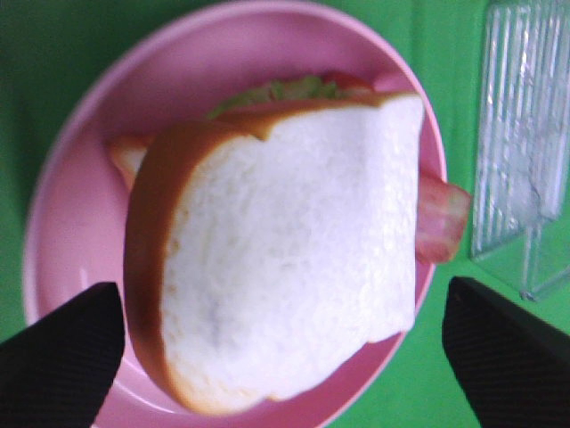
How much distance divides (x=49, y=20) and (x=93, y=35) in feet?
0.05

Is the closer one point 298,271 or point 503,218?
point 298,271

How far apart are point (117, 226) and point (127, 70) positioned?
0.223 ft

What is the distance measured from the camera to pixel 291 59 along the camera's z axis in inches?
7.42

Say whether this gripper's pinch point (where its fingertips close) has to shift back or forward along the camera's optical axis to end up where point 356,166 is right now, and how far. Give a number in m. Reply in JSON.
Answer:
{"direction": "forward", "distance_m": 0.019}

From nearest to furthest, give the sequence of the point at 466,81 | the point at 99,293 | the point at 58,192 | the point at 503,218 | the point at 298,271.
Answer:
the point at 99,293, the point at 298,271, the point at 58,192, the point at 466,81, the point at 503,218

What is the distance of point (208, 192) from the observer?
0.11 meters

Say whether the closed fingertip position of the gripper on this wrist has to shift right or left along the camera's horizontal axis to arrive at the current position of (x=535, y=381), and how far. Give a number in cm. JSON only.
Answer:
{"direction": "right", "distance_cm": 4.7}

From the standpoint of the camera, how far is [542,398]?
81mm

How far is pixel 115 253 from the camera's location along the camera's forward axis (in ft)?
0.60

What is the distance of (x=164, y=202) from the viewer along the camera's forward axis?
106mm

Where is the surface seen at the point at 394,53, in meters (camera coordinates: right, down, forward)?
(0.050, -0.064, 0.200)

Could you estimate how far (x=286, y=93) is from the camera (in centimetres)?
17.5

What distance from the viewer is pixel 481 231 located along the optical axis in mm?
330

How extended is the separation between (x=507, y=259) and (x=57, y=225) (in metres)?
0.31

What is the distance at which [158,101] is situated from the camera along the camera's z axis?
167 millimetres

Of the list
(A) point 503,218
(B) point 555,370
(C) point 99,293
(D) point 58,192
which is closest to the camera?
(B) point 555,370

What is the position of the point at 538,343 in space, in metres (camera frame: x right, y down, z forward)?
(0.048, 0.028, 0.084)

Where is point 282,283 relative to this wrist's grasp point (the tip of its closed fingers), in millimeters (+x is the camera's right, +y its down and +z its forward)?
(0, -6, 5)

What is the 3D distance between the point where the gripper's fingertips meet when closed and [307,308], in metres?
0.01

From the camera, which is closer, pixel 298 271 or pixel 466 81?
pixel 298 271

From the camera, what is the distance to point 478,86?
28.6 cm

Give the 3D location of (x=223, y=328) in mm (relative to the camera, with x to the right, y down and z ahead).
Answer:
(-16, 35, 116)

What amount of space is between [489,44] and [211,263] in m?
0.25

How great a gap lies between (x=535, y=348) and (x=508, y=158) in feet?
0.89

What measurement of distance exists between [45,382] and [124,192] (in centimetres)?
10.0
